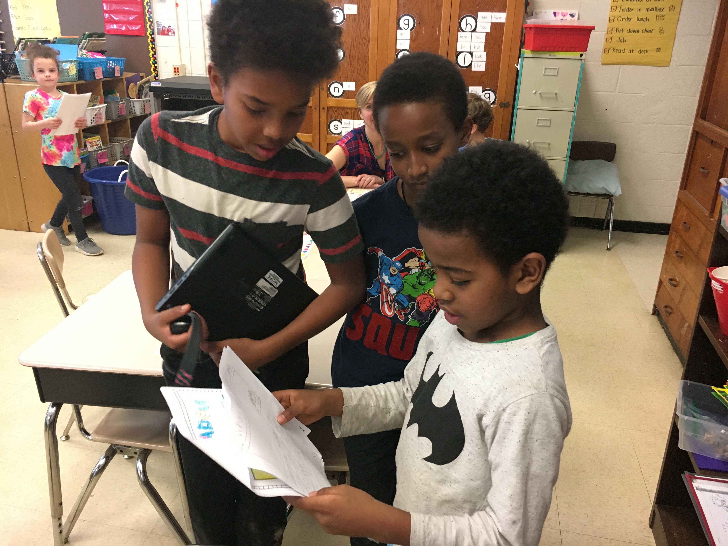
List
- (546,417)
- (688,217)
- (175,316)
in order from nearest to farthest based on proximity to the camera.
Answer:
(546,417), (175,316), (688,217)

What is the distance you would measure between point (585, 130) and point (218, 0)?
13.9 feet

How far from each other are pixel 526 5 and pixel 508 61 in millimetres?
400

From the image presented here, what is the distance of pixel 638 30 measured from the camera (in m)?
4.21

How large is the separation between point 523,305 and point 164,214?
0.66 meters

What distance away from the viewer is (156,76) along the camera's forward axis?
16.0ft

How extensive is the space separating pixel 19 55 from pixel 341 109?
232 centimetres

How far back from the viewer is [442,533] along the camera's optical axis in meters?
0.75

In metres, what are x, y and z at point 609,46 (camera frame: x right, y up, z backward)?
(1.91, 1.77, -4.28)

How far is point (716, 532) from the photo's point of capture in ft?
4.06

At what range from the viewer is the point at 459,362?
2.73ft

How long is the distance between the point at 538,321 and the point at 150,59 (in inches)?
195

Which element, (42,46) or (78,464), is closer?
(78,464)

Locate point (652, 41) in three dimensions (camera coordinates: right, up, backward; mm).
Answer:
(2212, 1777, -4223)

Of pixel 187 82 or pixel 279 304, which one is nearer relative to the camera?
pixel 279 304

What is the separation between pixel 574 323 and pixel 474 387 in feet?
8.49

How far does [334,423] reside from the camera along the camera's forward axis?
0.98m

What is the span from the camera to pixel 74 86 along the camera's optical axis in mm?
4031

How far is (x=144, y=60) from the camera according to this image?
4.86 metres

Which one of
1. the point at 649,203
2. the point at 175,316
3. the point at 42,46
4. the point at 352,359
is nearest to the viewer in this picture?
the point at 175,316

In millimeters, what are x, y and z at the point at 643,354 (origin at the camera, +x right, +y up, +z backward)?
(1457, -423, -2865)

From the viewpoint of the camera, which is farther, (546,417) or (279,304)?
(279,304)

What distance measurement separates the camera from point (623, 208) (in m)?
4.70
